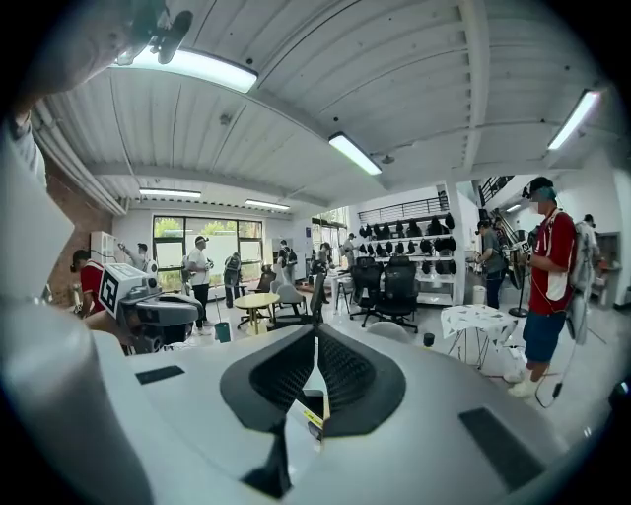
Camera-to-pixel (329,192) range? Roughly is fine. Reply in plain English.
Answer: It's about 3.9m away.
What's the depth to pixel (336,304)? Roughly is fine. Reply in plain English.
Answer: Roughly 3.0m from the viewpoint.
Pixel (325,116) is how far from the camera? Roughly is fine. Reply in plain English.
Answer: About 1.4m from the camera.
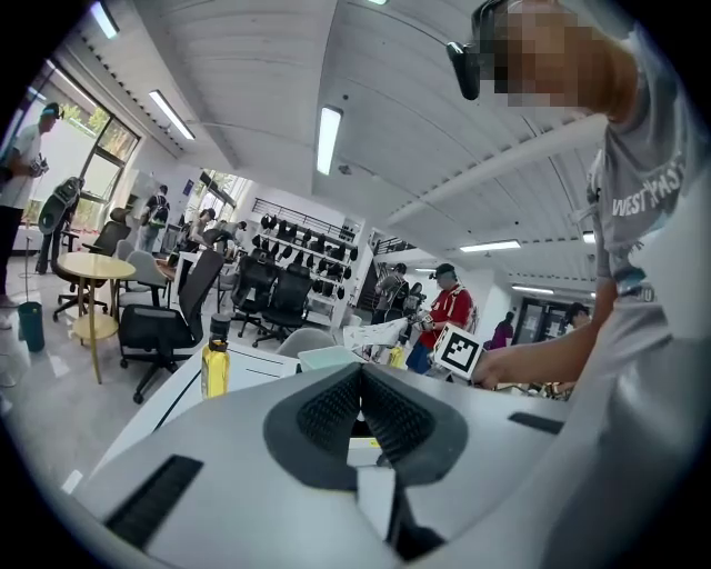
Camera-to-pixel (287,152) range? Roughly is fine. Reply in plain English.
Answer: It's about 2.4m away.
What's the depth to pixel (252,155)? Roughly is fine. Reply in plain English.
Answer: Roughly 2.5m from the viewpoint.
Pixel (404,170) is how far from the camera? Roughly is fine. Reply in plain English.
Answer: About 2.1m from the camera.
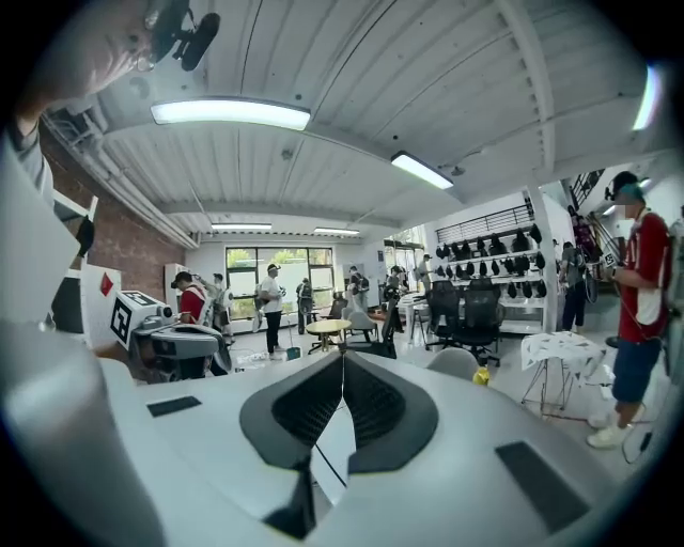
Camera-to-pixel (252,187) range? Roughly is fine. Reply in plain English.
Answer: It's about 2.2m away.
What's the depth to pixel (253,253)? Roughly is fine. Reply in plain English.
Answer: Roughly 4.5m from the viewpoint.
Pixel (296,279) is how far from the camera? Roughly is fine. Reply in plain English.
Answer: About 5.1m from the camera.
